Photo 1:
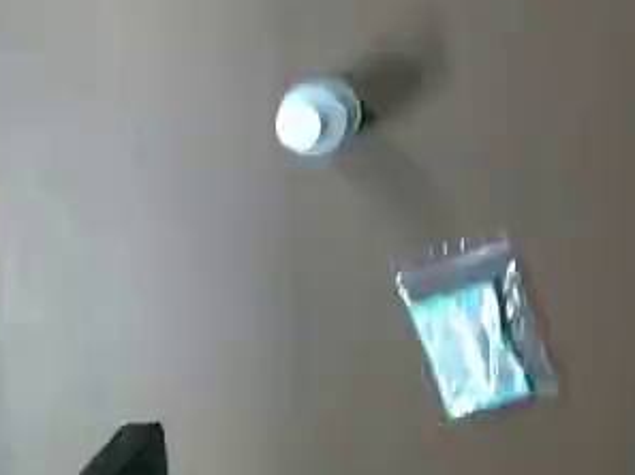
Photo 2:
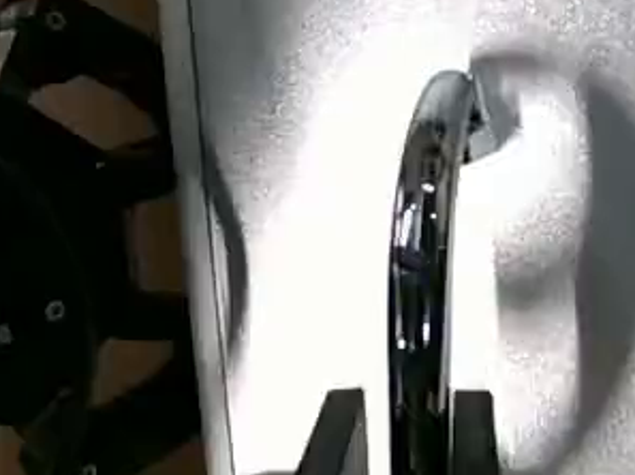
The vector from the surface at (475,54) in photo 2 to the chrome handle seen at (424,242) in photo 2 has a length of 0.049 m.
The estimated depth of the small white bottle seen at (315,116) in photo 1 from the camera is 0.508 m.
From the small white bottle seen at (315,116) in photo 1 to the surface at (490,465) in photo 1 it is 0.305 m.
